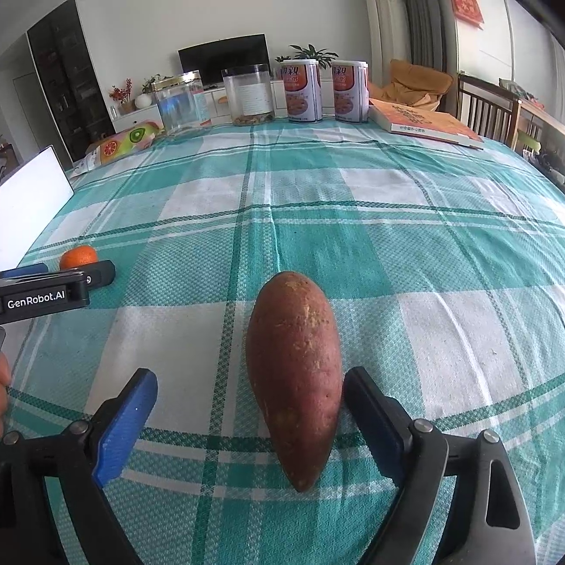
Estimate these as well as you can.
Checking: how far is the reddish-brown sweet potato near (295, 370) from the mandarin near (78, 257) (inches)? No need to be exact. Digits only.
7
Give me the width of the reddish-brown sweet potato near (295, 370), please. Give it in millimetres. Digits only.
35
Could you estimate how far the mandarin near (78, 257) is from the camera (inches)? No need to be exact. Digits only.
7
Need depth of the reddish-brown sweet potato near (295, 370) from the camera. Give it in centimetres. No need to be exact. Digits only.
9
